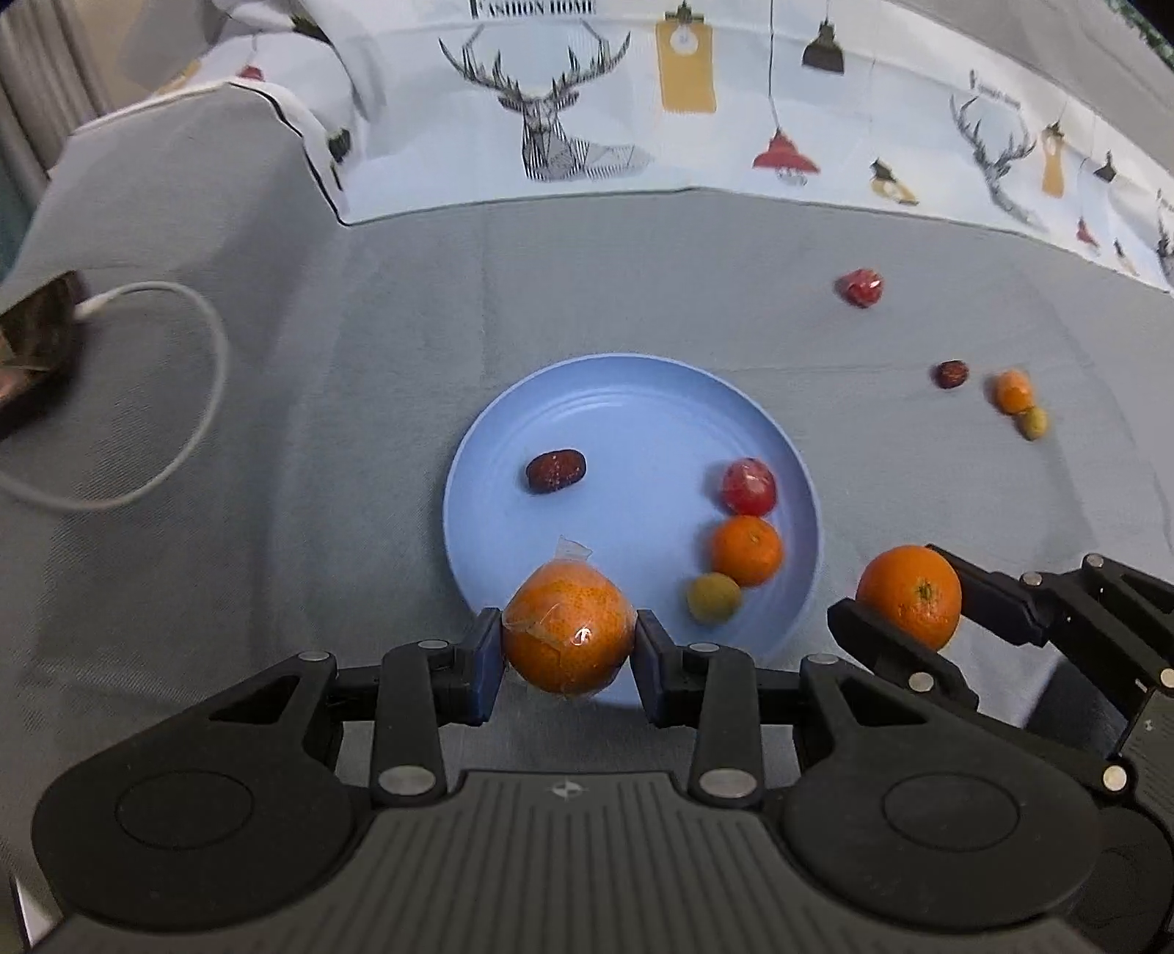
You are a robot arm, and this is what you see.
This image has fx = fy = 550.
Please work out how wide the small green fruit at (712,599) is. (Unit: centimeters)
2.7
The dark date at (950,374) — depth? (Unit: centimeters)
34.4
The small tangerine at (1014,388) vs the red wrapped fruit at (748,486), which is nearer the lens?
red wrapped fruit
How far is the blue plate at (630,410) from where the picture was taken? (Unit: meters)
0.317
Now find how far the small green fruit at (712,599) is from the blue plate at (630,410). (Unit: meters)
0.121
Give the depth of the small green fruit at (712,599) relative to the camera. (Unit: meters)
0.257
